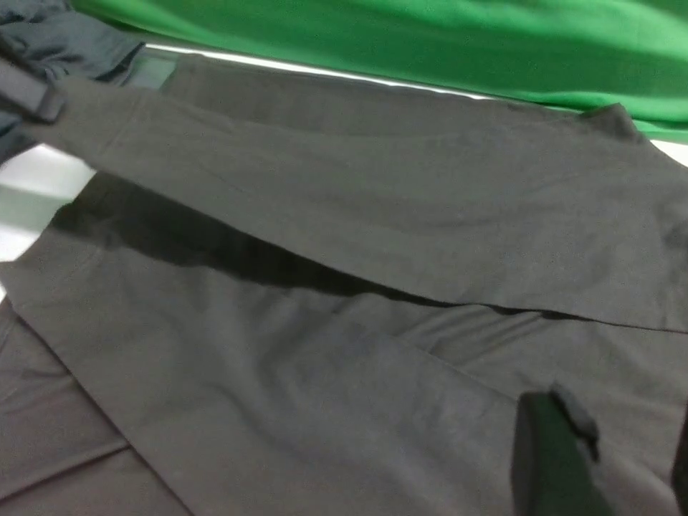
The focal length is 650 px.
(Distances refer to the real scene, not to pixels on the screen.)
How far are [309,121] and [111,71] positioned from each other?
20.1cm

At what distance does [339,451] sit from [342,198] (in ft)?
0.644

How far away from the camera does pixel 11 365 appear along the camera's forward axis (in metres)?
0.433

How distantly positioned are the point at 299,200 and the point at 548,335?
20.8cm

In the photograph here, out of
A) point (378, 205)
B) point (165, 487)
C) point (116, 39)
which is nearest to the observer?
point (165, 487)

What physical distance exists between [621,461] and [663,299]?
123mm

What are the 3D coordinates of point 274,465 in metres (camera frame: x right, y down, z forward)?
(-0.042, 0.125, 0.392)

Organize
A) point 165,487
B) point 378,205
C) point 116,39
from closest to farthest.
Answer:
point 165,487
point 378,205
point 116,39

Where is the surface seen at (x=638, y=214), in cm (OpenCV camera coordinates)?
(22.1, -3.3, 48.3)

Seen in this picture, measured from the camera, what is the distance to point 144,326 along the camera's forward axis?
0.444m

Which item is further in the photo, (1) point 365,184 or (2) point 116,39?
(2) point 116,39

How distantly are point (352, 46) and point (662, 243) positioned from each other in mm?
309

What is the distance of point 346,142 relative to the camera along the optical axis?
21.36 inches

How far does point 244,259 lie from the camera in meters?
0.480

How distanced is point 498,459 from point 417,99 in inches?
12.69

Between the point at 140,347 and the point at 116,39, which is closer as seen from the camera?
the point at 140,347

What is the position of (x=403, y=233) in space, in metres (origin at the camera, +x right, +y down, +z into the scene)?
(0.045, -0.018, 0.483)

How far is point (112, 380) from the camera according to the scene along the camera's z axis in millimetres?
419

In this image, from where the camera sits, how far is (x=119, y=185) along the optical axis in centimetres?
51.4

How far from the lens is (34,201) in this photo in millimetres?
504

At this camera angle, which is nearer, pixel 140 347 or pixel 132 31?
pixel 140 347

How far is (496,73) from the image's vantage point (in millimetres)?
561

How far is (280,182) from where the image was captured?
50.9 centimetres
